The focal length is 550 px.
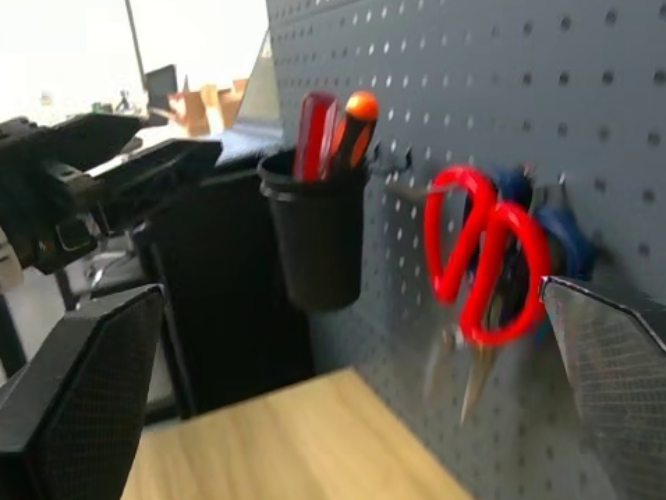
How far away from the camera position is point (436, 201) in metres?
0.344

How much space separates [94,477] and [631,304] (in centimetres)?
8.1

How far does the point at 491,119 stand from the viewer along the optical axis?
309 mm

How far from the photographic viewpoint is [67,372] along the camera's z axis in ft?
0.222

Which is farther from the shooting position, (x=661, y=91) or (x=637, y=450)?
(x=661, y=91)

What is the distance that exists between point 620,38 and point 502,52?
69 mm

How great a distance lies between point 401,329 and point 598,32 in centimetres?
31.0

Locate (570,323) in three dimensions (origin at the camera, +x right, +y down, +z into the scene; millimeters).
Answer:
(42, 13, 100)

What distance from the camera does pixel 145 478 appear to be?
0.521 m

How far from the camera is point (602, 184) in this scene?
252mm

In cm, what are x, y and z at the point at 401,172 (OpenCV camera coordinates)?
(5.1, -5.8, 41.4)

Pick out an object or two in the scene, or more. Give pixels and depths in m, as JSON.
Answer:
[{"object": "cup", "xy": [316, 247], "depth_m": 0.399}, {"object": "scissors", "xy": [488, 254], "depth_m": 0.280}]

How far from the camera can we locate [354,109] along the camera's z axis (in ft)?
1.152

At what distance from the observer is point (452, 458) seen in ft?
1.525

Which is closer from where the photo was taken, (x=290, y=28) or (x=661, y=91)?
(x=661, y=91)

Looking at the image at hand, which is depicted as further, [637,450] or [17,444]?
[637,450]

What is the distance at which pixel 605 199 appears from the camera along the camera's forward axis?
25.2 cm

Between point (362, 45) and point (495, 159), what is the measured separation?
0.167 m
